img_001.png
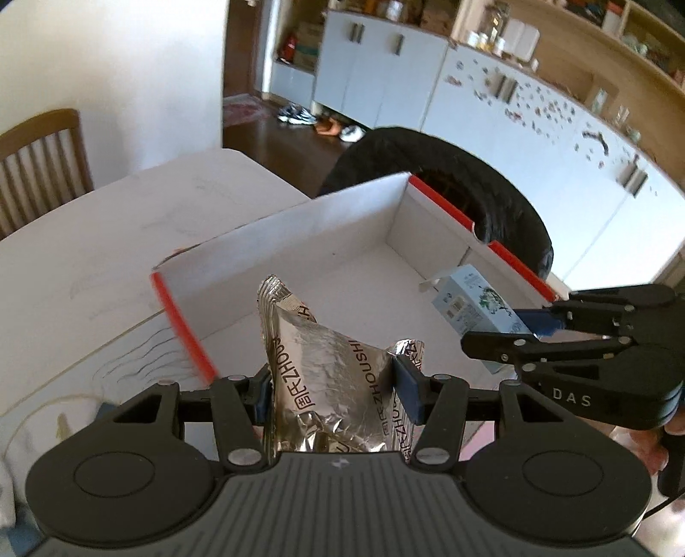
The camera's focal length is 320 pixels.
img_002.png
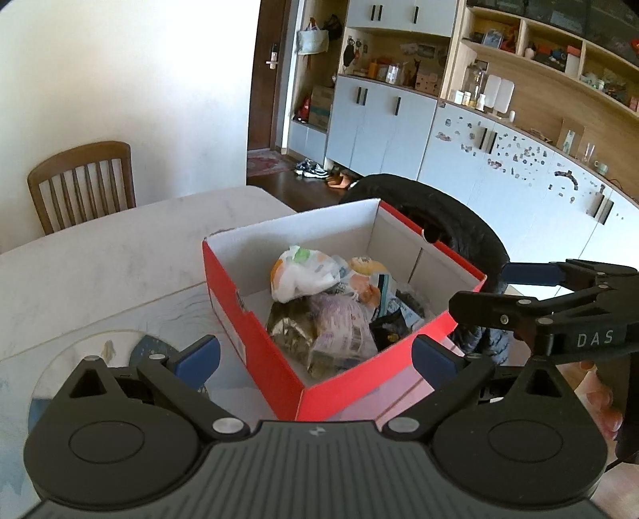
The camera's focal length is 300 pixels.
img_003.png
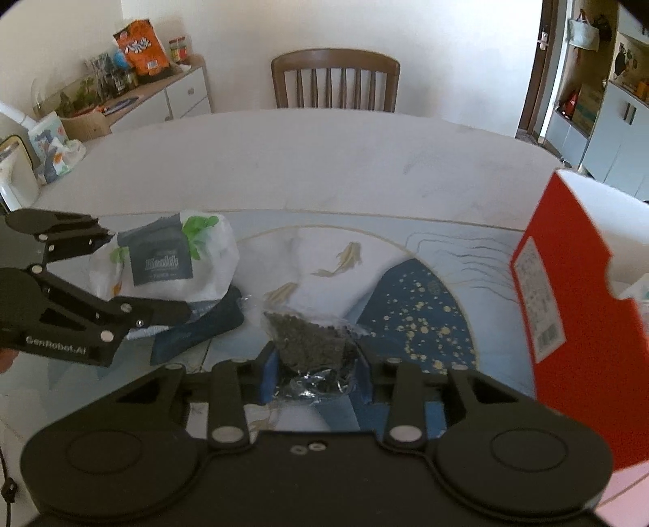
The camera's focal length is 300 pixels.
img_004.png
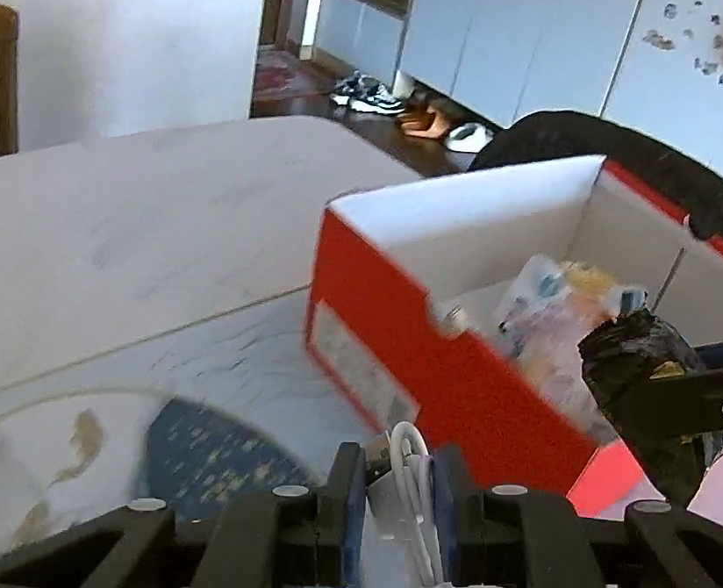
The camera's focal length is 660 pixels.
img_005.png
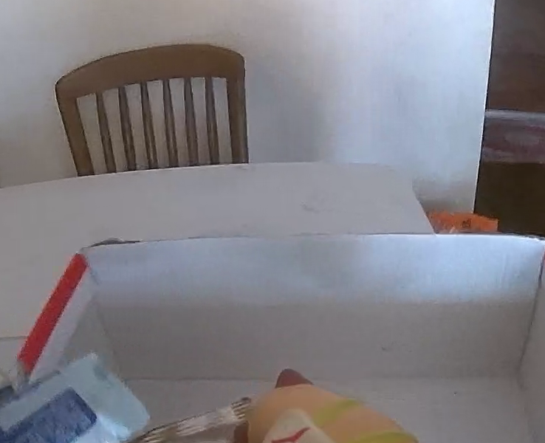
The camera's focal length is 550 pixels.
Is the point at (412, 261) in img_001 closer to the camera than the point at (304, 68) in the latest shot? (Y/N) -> Y.
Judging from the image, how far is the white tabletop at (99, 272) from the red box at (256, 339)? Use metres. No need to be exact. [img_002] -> 0.34
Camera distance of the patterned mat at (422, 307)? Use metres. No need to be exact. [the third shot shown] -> 0.23
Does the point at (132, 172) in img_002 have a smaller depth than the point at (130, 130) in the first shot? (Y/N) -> N.
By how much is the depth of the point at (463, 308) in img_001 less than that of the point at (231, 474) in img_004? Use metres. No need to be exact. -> 0.15
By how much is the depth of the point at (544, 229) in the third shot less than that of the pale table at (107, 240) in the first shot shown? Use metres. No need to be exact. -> 0.15
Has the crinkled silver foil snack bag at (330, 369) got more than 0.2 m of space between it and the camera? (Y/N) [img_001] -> N.
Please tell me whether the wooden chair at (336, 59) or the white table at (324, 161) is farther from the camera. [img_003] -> wooden chair
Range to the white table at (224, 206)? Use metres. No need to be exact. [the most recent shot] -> 0.58
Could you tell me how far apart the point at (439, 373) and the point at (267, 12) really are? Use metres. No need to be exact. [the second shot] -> 3.25
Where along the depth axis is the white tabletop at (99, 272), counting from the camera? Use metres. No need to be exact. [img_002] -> 0.39
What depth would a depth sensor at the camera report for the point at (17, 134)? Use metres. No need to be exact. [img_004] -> 1.08
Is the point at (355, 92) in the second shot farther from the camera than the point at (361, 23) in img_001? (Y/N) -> Y.
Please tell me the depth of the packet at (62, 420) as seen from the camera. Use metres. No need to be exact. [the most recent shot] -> 0.16
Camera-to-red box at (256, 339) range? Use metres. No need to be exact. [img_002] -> 0.25
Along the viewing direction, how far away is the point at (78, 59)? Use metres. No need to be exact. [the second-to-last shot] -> 1.15
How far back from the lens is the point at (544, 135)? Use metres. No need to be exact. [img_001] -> 1.26
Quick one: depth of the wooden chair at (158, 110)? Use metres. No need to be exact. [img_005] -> 1.29
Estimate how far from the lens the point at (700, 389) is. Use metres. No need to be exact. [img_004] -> 0.17
